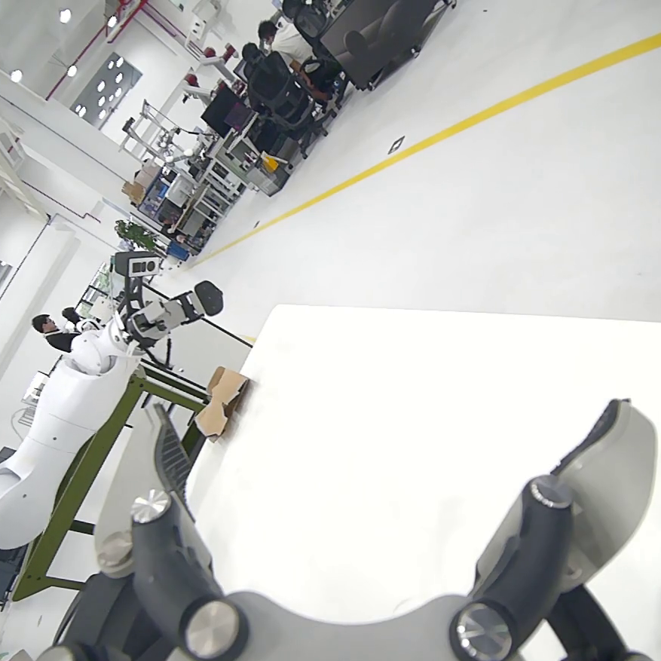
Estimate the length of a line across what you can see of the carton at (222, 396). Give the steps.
Actual size ~ 15.5 cm
Edge pixels: (204, 435), (235, 370)
Size in the image = sqrt((235 - 204)**2 + (435 - 370)**2) = 72 px
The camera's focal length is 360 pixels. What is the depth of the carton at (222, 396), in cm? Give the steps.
Depth = focal length * actual size / size in the image = 360 * 15.5 / 72 = 77.5 cm
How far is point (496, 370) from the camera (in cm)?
35.4
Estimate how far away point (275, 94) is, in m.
3.255
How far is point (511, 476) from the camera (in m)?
0.296
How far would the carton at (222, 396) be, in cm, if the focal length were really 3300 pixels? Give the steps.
Depth = focal length * actual size / size in the image = 3300 * 15.5 / 72 = 710.4 cm
